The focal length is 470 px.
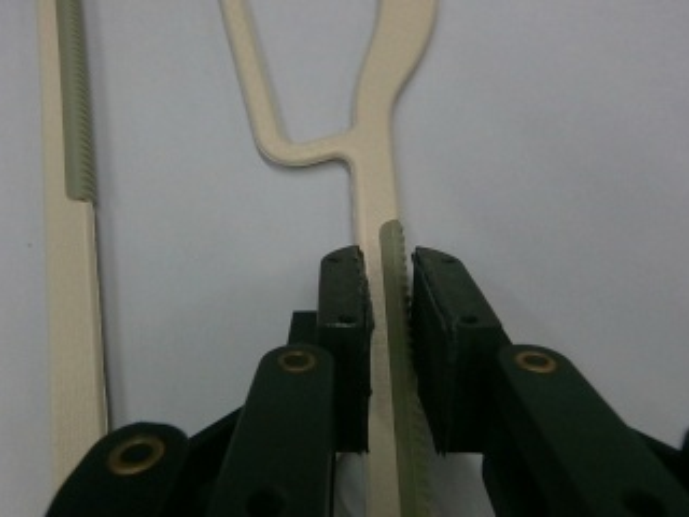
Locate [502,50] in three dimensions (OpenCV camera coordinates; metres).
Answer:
(0.047, -0.062, 0.139)

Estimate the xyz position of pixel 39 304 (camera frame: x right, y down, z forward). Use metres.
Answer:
(-0.070, 0.011, 0.107)

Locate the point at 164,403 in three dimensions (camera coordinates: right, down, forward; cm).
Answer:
(-3.9, 3.2, 10.1)

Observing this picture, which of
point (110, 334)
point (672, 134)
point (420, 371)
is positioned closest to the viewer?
point (420, 371)

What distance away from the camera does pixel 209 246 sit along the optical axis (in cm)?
11.8

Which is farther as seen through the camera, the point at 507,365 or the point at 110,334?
the point at 110,334

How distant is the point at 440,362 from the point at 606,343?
0.054 metres

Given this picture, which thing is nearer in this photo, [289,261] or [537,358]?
[537,358]

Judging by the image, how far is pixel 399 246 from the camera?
0.098 meters

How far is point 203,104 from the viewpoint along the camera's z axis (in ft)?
0.440

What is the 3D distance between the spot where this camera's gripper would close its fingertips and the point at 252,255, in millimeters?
33

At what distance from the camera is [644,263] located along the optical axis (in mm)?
113

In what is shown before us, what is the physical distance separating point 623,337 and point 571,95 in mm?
69

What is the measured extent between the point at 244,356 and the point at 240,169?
1.98 inches

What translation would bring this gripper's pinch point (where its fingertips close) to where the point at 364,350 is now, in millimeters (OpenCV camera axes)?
(-6, 8, -39)

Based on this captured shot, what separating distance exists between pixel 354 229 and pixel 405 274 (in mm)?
15

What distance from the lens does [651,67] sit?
13.6 centimetres

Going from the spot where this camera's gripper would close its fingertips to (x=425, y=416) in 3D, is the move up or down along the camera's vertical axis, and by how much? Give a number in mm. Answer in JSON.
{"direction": "down", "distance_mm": 23}

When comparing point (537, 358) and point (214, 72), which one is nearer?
point (537, 358)

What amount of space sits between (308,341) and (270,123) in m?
0.073

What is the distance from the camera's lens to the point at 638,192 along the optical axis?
0.396ft

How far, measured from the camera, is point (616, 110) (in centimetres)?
13.0

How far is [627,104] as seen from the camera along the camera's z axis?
0.131 metres

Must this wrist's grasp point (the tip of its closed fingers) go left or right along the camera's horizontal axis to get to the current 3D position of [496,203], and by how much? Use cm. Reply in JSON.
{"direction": "right", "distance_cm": 3.0}

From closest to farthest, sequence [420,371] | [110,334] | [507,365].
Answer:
[507,365]
[420,371]
[110,334]

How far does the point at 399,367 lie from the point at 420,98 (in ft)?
0.263

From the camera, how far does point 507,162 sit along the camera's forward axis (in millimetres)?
125
